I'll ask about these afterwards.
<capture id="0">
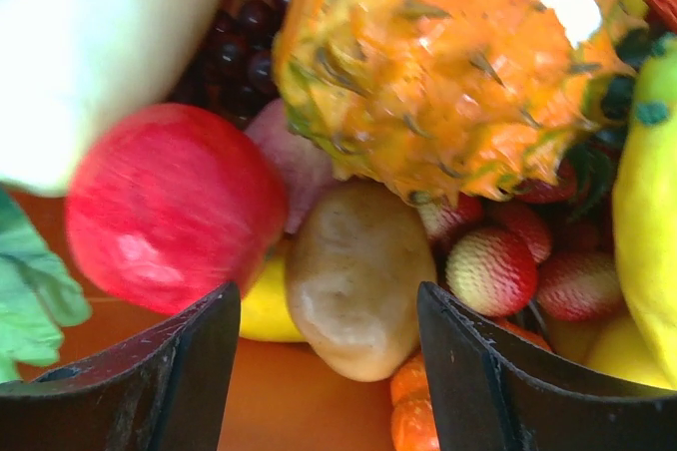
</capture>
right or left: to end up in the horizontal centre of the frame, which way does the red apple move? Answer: Right
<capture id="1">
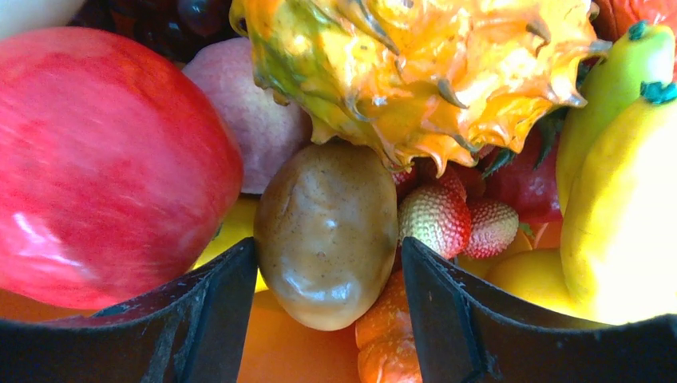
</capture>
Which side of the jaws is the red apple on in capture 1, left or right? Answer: Left
